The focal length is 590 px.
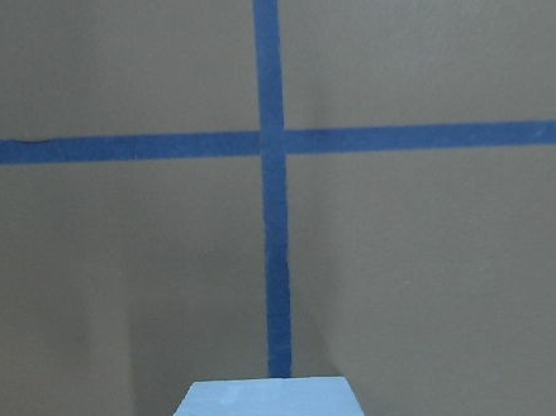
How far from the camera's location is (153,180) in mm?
237

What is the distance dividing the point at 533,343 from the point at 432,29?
13.4cm

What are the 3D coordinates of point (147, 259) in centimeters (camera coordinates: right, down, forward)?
(-5.2, 2.1, 23.5)

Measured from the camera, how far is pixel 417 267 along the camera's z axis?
9.32 inches

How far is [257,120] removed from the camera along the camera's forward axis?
9.37 inches

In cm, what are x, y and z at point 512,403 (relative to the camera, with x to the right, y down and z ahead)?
(9.6, 8.0, 23.5)

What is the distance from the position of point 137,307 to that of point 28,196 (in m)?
0.062

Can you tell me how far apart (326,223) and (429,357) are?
6.9cm

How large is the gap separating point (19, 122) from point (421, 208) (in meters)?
0.164

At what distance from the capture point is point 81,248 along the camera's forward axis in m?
0.235

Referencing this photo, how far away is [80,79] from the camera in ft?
0.780

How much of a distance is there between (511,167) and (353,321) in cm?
9.0

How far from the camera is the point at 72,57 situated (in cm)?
23.8

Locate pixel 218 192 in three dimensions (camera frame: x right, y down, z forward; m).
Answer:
(-0.024, -0.006, 0.237)

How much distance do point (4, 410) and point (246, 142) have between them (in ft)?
0.473

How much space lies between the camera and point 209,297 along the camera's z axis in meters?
0.235

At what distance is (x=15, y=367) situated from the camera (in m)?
0.233

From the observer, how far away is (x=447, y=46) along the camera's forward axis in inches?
9.46
